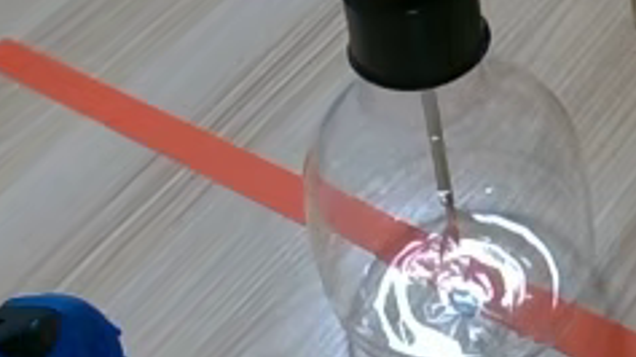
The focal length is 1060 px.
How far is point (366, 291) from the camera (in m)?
0.335
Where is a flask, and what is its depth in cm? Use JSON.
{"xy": [444, 170], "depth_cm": 30.7}
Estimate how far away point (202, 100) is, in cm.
47.2
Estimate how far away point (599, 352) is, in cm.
36.3
